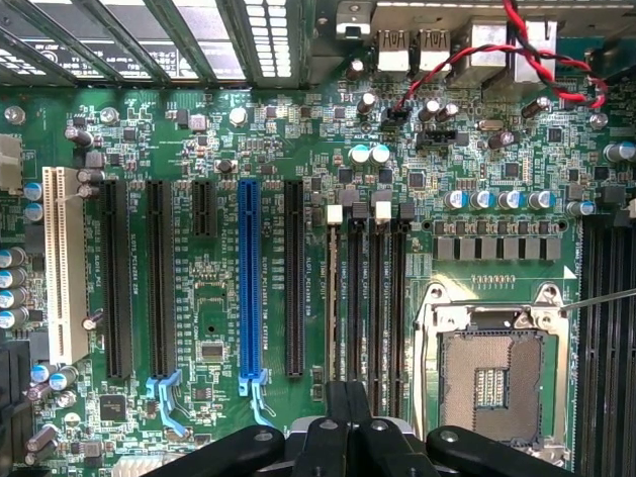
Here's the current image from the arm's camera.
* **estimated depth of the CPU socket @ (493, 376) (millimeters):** 195
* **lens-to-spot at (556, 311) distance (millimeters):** 192
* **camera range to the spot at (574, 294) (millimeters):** 195
